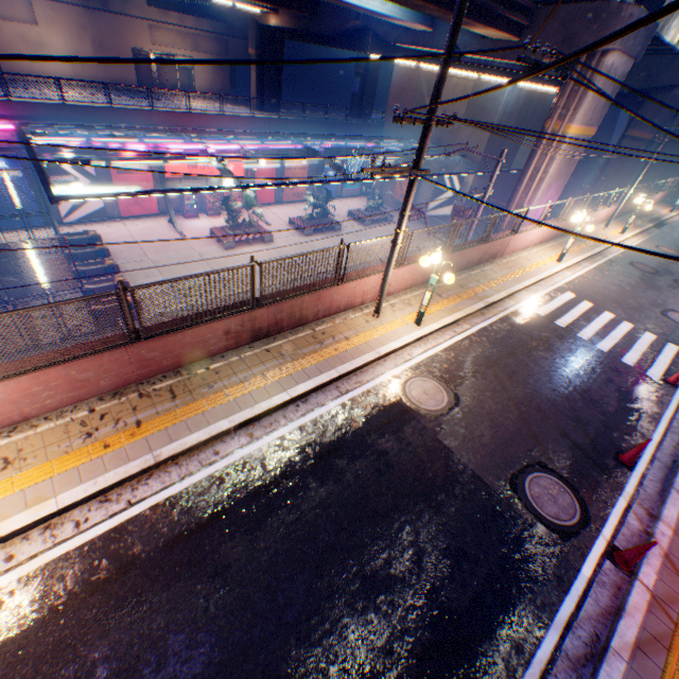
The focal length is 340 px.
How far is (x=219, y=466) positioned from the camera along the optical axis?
6215mm

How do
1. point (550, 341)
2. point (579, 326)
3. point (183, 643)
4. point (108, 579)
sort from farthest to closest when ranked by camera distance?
point (579, 326)
point (550, 341)
point (108, 579)
point (183, 643)

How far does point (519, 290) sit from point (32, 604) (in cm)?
1535

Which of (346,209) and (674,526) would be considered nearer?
(674,526)

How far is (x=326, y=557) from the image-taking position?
536 cm

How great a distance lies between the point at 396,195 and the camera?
36188 mm

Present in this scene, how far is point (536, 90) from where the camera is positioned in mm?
28719

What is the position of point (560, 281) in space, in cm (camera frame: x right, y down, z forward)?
(984, -257, 1510)

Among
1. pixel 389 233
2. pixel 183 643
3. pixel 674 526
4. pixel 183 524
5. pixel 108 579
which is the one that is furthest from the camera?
pixel 389 233

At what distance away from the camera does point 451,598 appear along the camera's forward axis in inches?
204

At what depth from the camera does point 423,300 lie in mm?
9828

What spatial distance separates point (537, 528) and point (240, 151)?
31271 mm

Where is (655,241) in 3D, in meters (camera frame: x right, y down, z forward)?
(21.11, -6.56, 22.70)

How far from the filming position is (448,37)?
20.6 ft

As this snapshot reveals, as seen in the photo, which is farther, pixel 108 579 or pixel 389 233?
pixel 389 233

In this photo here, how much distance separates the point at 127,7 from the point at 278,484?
161 ft

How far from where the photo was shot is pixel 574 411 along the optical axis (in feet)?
28.9

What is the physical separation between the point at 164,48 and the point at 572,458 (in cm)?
5130

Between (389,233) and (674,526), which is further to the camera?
(389,233)

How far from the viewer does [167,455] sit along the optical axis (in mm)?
5996

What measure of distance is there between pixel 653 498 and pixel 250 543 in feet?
26.8

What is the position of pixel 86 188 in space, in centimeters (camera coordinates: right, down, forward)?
(-1717, -1026, 2303)

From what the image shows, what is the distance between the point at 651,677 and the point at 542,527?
206cm
